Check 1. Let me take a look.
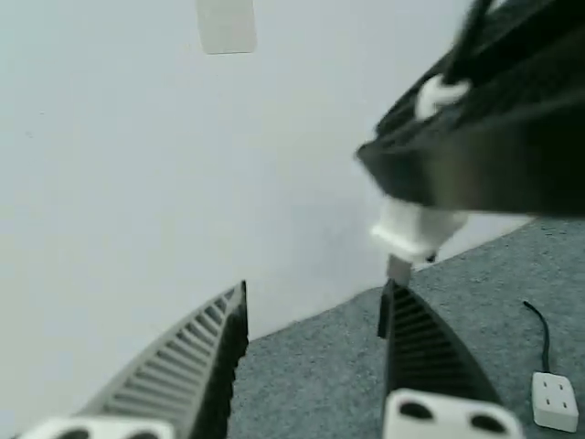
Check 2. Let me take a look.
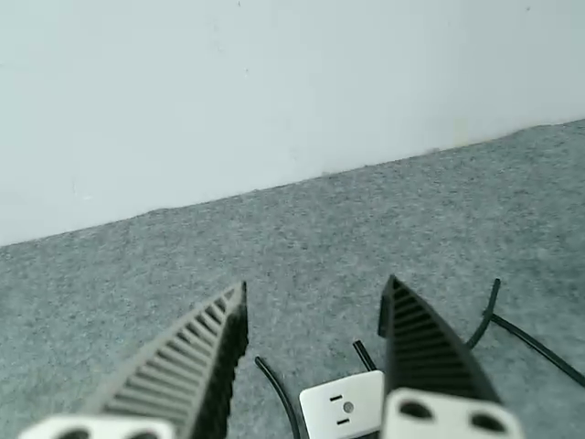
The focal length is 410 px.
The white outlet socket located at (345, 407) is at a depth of 23 centimetres.
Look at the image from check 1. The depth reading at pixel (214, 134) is 43 centimetres.
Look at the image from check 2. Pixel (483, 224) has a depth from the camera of 35 centimetres.
